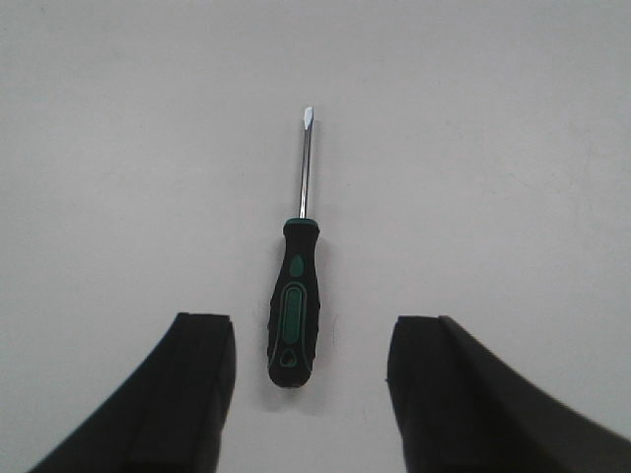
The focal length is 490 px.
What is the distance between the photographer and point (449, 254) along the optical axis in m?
0.337

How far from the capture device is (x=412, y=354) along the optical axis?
0.099 m

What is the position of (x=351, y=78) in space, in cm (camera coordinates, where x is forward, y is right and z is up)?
(40.4, 3.1, 11.7)

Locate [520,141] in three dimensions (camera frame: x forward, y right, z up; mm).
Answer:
(370, 155, 59)

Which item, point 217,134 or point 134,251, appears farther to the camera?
point 217,134

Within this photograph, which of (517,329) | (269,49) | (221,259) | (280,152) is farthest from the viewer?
(269,49)

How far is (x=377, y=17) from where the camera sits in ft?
1.410

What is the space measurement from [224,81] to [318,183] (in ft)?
0.416

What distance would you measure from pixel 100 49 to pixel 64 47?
1.30 inches

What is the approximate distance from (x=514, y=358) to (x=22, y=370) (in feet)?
1.031

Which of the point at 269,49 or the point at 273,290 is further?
the point at 269,49

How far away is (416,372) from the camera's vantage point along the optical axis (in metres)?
0.094

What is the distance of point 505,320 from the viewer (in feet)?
1.036

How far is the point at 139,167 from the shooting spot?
38.0 centimetres

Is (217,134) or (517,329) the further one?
(217,134)

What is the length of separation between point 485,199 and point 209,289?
20.5 centimetres

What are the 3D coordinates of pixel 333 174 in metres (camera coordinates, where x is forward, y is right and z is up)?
(0.368, 0.015, 0.034)

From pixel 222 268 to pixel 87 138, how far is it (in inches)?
6.36

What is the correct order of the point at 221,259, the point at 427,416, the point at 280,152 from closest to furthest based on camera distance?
the point at 427,416, the point at 221,259, the point at 280,152

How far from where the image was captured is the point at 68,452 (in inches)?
2.79

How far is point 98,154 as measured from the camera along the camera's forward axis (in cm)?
38.7

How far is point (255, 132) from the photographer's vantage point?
1.272 feet

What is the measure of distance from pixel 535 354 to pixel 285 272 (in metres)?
0.165
